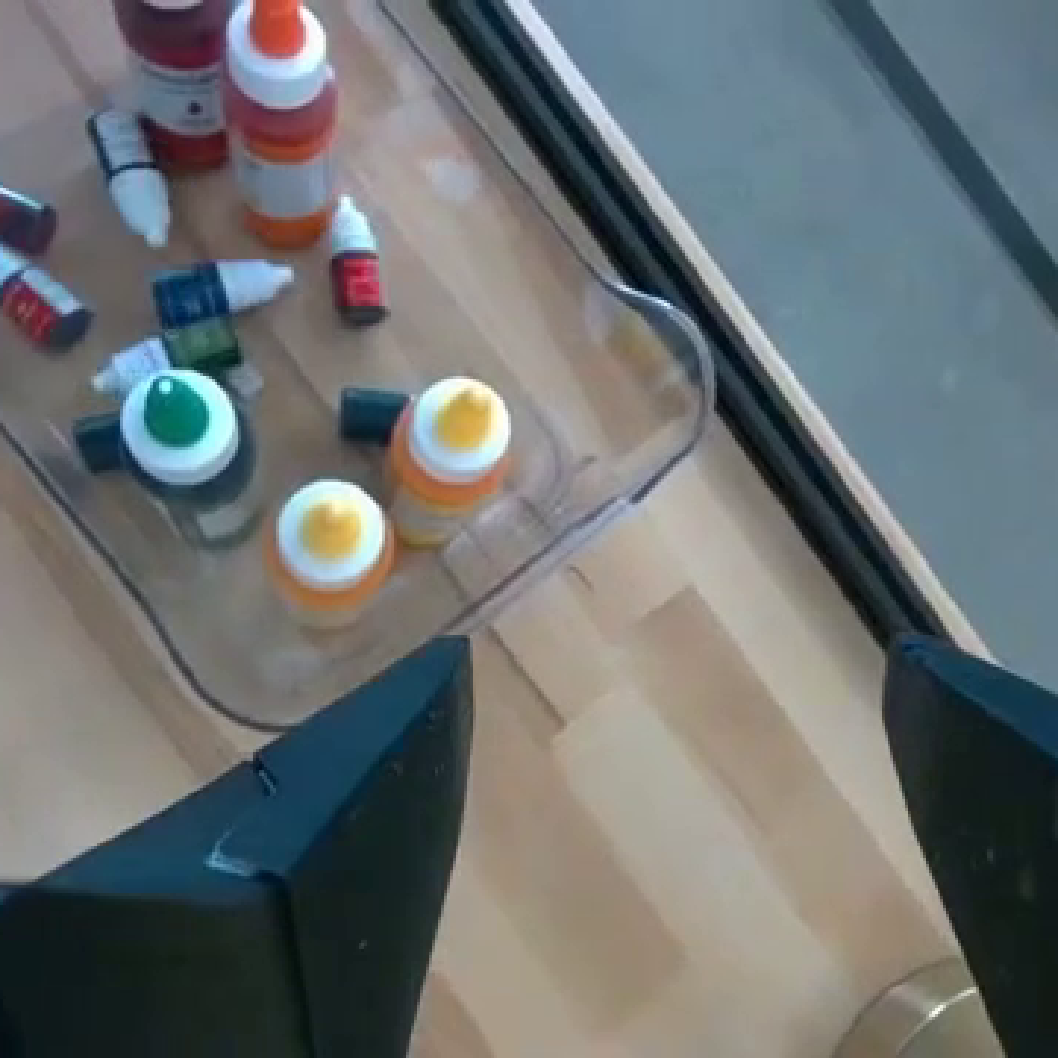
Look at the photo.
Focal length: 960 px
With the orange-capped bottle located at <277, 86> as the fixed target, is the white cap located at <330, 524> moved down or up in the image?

up

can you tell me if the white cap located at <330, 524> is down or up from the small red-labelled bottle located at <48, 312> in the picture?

down

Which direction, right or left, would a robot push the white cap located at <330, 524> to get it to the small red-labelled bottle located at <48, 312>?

left

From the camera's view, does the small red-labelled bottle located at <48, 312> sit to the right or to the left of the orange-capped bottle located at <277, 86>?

left

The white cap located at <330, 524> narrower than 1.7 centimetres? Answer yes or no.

no

